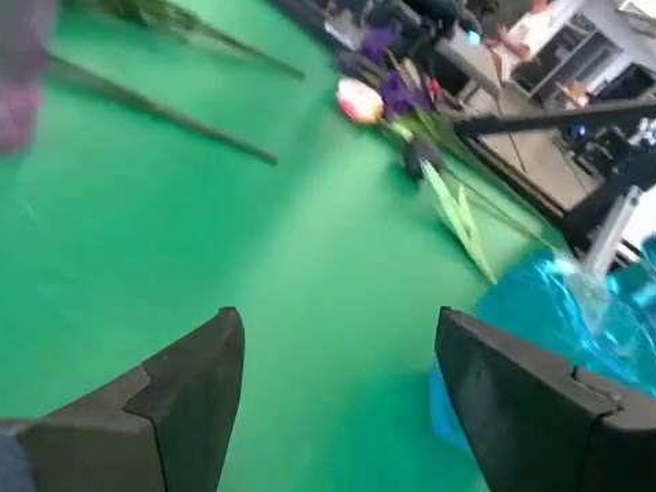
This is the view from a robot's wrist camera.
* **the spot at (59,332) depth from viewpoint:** 5.7 in
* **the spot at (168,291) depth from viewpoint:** 7.2 in
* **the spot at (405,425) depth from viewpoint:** 8.4 in
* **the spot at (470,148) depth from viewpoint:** 24.1 in
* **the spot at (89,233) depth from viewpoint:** 7.0 in
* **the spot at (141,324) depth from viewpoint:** 6.5 in
